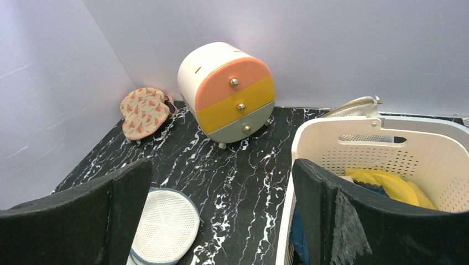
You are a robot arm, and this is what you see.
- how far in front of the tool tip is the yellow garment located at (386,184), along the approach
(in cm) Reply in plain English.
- Counting only the direction the gripper points, the yellow garment located at (386,184) is ahead of the jaw tips by 13.4 cm.
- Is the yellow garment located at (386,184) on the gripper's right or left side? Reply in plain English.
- Measured against the claw, the yellow garment located at (386,184) lies right.
